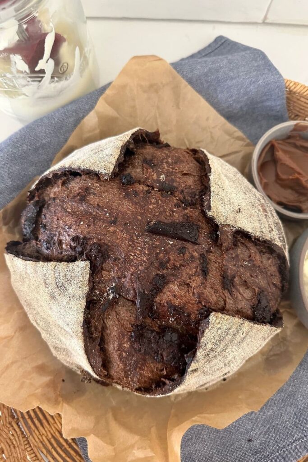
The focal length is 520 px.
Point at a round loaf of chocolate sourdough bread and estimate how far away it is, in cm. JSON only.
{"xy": [149, 265], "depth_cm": 38.0}
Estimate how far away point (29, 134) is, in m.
0.48
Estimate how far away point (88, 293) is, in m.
0.38
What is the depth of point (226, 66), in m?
0.51
